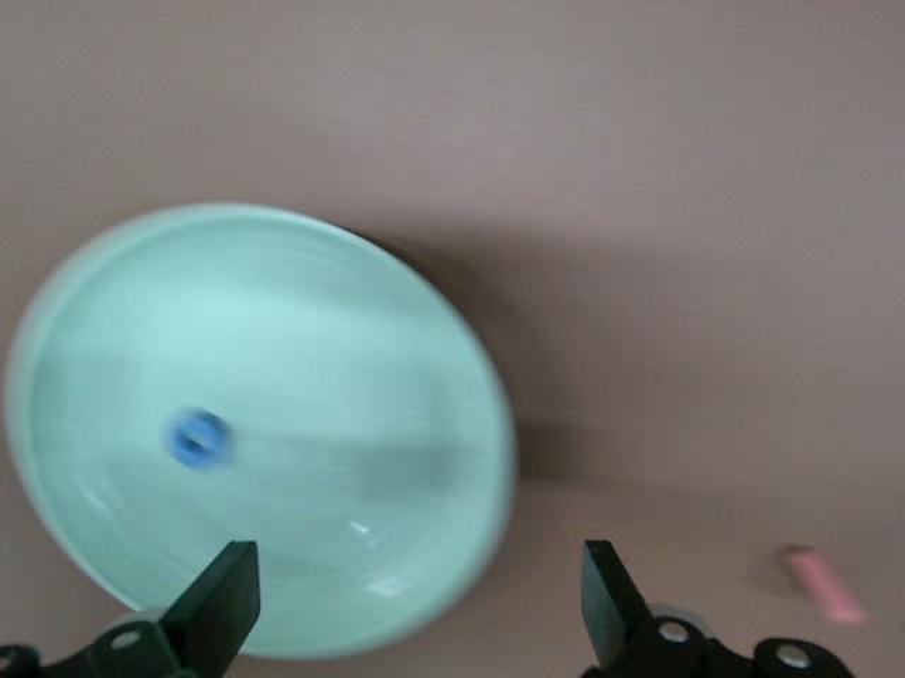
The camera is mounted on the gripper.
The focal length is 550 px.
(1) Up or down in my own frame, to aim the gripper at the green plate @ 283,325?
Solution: up
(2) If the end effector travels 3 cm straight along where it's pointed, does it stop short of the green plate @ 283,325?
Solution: yes
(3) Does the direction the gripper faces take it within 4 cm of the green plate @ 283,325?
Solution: no
